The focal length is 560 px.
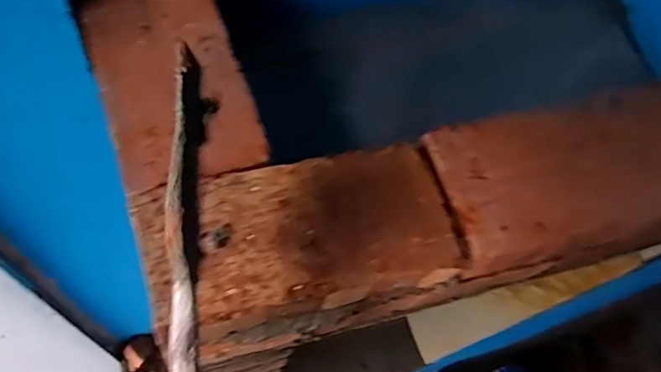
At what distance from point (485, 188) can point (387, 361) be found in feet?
3.360

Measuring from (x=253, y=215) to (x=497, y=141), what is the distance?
195mm

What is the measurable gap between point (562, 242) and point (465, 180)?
81 mm

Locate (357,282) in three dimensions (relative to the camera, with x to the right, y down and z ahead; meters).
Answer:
(0.017, 0.066, 0.378)

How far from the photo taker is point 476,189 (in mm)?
426

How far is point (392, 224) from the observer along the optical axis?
15.72 inches

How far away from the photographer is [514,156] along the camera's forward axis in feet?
1.450

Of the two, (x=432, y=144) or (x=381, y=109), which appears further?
(x=381, y=109)

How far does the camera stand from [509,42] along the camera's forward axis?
64.2 centimetres

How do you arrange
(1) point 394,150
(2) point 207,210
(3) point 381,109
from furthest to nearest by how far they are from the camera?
(3) point 381,109
(1) point 394,150
(2) point 207,210

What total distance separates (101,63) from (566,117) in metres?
0.355

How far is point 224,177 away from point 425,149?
0.154 metres

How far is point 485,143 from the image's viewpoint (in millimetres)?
445

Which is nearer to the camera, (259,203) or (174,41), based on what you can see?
(259,203)

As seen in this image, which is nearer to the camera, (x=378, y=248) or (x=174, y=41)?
(x=378, y=248)

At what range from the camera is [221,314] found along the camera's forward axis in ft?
1.131

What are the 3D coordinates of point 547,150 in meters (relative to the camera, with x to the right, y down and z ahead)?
(0.157, -0.023, 0.450)

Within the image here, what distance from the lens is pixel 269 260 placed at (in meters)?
0.367

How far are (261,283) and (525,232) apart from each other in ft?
0.637

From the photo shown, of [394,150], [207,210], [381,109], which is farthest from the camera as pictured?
[381,109]

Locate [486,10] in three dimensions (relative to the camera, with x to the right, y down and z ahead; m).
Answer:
(0.157, -0.180, 0.647)

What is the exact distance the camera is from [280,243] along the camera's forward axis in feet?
1.228

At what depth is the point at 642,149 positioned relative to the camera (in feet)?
1.511
